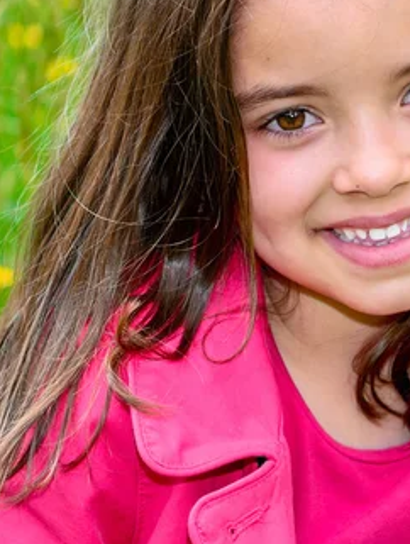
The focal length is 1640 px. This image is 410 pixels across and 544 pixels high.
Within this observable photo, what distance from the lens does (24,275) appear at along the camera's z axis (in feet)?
5.58

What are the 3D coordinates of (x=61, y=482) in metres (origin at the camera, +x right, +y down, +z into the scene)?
(-0.13, 0.19, 1.50)

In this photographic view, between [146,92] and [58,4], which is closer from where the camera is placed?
[146,92]

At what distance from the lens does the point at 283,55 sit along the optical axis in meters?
1.42

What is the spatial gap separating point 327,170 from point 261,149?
7cm

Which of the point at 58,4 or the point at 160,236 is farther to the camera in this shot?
the point at 58,4

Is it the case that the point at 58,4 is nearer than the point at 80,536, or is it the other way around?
the point at 80,536

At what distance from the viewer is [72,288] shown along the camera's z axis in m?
1.62

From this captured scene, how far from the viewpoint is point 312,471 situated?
165cm

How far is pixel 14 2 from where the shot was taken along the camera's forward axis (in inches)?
103

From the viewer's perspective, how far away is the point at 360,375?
1675mm

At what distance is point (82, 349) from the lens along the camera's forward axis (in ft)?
5.08

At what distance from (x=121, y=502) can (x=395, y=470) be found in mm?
308

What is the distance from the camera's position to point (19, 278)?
1.72 m

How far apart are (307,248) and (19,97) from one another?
865 millimetres

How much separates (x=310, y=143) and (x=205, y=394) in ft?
0.83

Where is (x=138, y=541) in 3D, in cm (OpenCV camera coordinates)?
(-6, 26, 156)

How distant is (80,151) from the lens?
1.64 m

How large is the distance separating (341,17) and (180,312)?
342 millimetres

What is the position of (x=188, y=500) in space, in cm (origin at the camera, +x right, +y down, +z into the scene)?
(-2, 21, 153)

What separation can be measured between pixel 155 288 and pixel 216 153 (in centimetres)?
16
